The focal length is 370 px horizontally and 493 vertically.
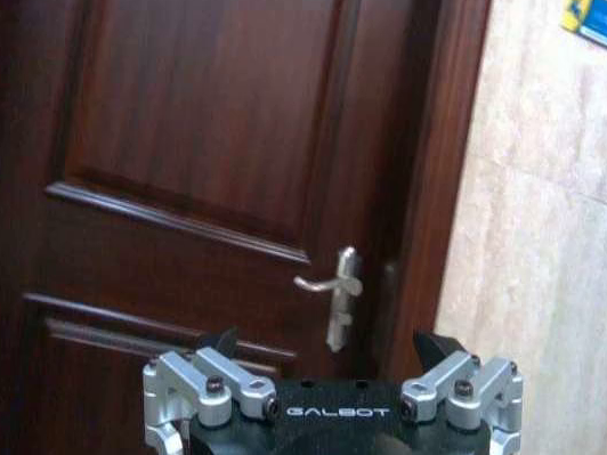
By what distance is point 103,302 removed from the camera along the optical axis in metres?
0.586

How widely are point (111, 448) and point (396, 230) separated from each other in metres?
0.525

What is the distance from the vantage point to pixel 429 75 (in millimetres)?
601

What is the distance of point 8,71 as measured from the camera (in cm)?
54.0

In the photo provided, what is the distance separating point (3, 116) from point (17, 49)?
0.077 m

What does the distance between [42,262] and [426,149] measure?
23.89 inches

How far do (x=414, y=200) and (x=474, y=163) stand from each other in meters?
0.106

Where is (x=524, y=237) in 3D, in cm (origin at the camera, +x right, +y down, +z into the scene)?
(36.1, 1.2, 60.2)

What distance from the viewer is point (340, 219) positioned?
25.23 inches

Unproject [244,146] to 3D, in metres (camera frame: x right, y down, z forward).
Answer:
(-0.097, -0.101, 0.614)

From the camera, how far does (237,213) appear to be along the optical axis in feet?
2.012

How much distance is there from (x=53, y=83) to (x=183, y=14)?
0.212 metres

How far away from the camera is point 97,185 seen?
1.905 feet

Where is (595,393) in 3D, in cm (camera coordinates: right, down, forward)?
(50.1, 21.4, 63.4)

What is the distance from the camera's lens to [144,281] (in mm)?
595

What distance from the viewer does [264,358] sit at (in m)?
0.623

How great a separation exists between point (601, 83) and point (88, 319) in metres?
0.891

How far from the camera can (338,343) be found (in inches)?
25.03
